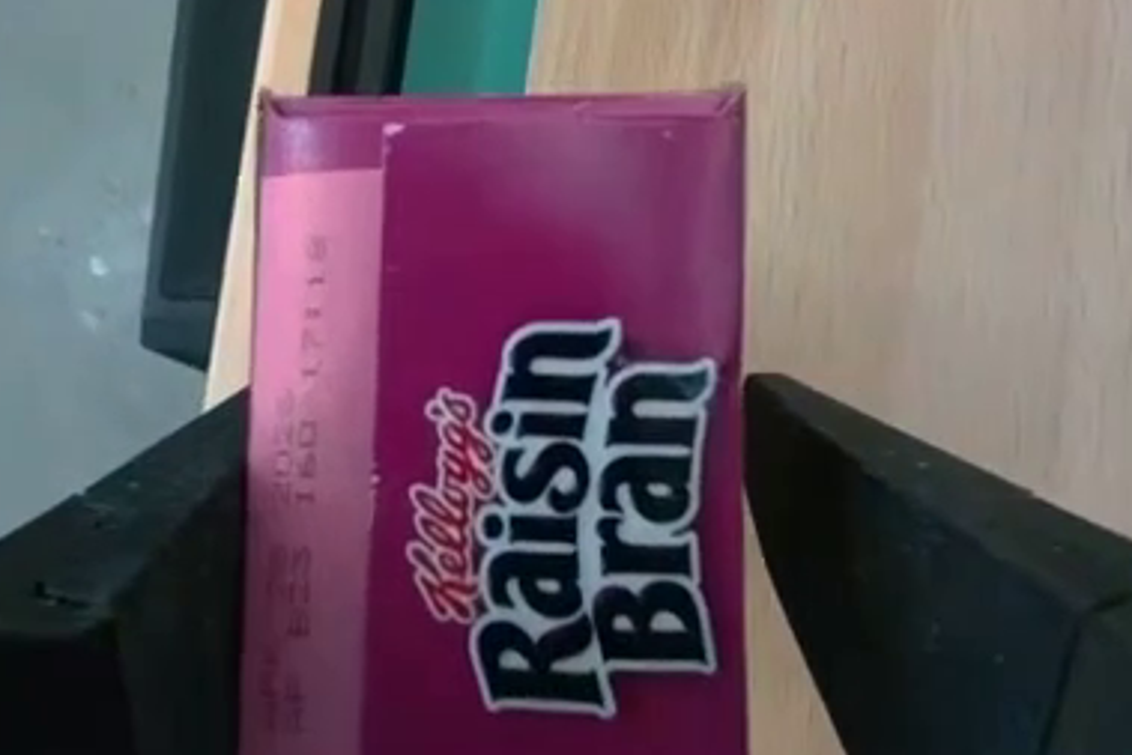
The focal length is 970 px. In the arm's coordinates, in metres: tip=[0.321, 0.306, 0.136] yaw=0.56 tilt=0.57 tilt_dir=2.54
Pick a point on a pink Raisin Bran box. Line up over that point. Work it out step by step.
Pink Raisin Bran box: at (494, 547)
Where the gripper would land: (528, 413)
Offset right in the picture ≈ 0.003 m
Offset up in the picture ≈ -0.010 m
Picture right, in the arm's axes = (cos(yaw), sin(yaw)) = (cos(0.56), sin(0.56)) = (0.847, 0.531)
Picture up, in the arm's axes = (-sin(yaw), cos(yaw)) = (-0.531, 0.847)
Move = offset right × picture right + offset up × picture up = 0.003 × (0.847, 0.531) + (-0.010) × (-0.531, 0.847) = (0.008, -0.007) m
Goal = tip + move = (0.321, 0.306) + (0.008, -0.007) = (0.329, 0.299) m
Length of the move = √(0.008² + (-0.007)²) = 0.011 m
Lined up before moving (within 0.02 m)? 0.011 < 0.02, so yes
